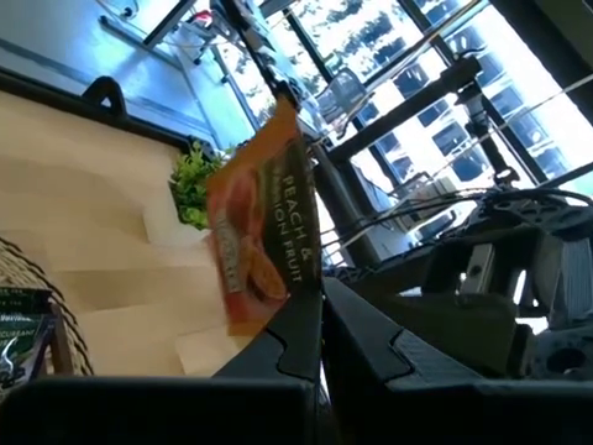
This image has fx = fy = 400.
The actual distance between the surface at (561, 43) and the surface at (565, 360) is close to 180.7 in.
The distance between the lens and the surface at (116, 166) is 22.8 in.
The distance of the surface at (591, 371) from the surface at (174, 120) is about 136.9 in.
The estimated depth of the surface at (591, 371) from the camera is 8.5 in.
Seen from the camera, the surface at (561, 43) lies at a depth of 150.6 in.
